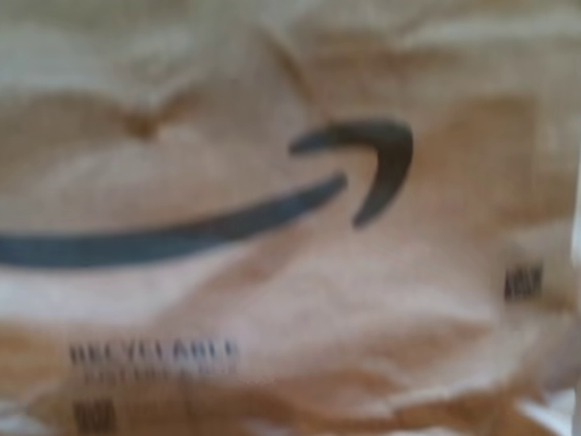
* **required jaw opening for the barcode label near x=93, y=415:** 2.4 centimeters
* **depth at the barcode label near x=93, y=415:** 46.6 centimeters
